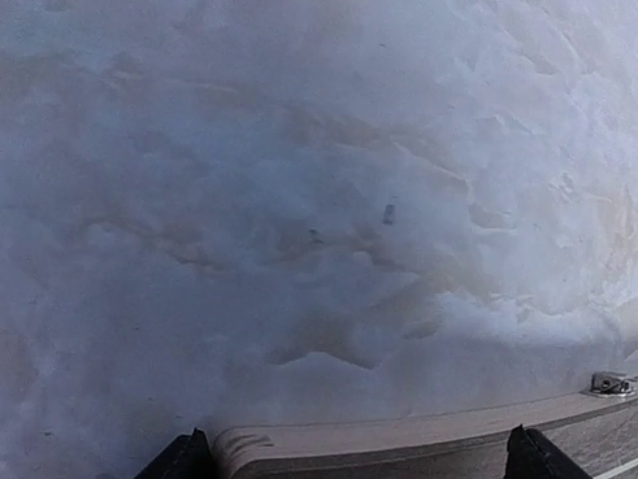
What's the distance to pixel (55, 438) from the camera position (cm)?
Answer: 9
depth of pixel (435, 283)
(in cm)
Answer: 13
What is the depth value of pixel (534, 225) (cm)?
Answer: 14
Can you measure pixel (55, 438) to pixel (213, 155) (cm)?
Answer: 8
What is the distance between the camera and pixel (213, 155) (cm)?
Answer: 11
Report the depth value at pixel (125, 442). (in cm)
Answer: 9
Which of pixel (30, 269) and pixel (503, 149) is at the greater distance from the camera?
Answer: pixel (503, 149)
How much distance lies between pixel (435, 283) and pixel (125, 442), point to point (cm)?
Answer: 9
